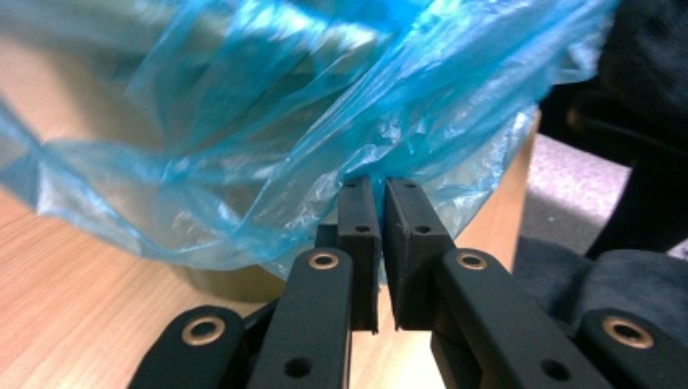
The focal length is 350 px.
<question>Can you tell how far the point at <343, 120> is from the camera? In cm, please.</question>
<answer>Around 10.1cm.</answer>
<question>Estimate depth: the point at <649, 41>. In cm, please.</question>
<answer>Around 29.3cm.</answer>
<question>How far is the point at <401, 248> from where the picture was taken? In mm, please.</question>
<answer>Around 81mm.</answer>
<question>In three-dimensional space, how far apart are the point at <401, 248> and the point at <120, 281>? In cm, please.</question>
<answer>Around 23.2cm.</answer>
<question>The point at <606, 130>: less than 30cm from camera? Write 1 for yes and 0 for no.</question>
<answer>0</answer>
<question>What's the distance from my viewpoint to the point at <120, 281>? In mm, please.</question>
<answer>Around 237mm.</answer>
